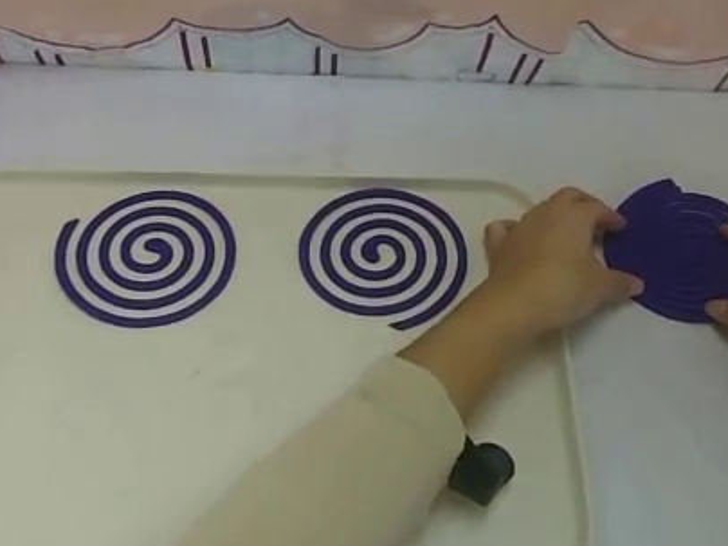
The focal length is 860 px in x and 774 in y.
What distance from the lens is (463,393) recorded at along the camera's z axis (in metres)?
0.468

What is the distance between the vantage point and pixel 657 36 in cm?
63.8

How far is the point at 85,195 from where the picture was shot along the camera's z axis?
2.055 feet

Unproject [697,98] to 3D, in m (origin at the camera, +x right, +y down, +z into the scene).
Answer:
(0.288, -0.165, 0.717)

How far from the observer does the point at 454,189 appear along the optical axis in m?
0.633

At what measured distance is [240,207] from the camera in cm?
62.1

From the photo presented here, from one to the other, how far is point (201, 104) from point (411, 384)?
355 mm

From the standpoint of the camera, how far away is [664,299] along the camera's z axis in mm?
602

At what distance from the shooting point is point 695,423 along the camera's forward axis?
56.2 cm

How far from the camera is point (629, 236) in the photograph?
63.0 centimetres

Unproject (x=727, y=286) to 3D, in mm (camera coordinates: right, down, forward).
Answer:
(251, 10, 593)

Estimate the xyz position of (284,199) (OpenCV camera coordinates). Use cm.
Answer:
(-5.7, -5.9, 62.7)

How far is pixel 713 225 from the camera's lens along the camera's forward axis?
0.609m
